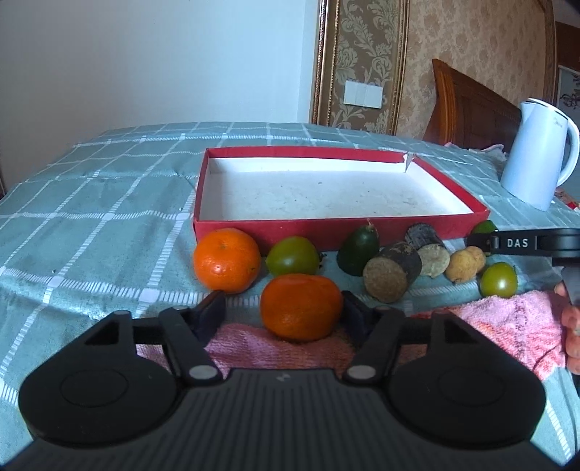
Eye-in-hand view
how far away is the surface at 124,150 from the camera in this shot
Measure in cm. I'd estimate 43.9 cm.
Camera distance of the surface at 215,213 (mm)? Maybe 258 mm.
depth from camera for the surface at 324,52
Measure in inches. Roughly 29.5 in from the viewpoint.
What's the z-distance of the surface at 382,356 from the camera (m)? Depth: 0.066 m.
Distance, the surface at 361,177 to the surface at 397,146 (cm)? Estimated: 30.0 cm.
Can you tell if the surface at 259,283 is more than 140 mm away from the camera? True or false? True
